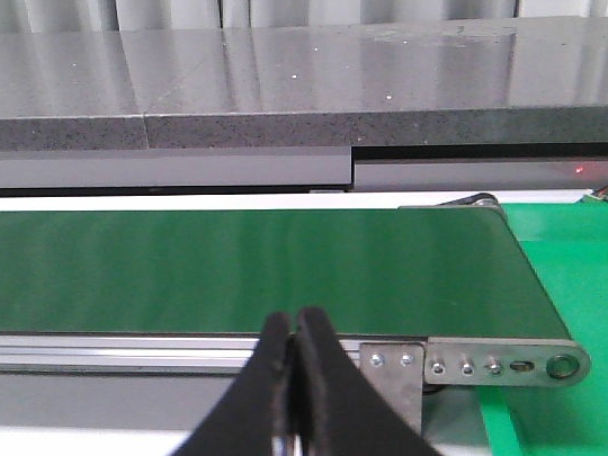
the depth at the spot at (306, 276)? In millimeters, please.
350 millimeters, roughly.
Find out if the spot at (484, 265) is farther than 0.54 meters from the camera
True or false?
False.
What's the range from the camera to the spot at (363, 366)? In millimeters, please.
About 301 millimeters from the camera.
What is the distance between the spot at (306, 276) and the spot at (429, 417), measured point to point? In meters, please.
Estimated: 0.110 meters.
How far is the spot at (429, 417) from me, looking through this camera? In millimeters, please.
About 338 millimeters from the camera.
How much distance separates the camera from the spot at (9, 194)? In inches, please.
The camera is 25.4 inches from the spot at (9, 194).
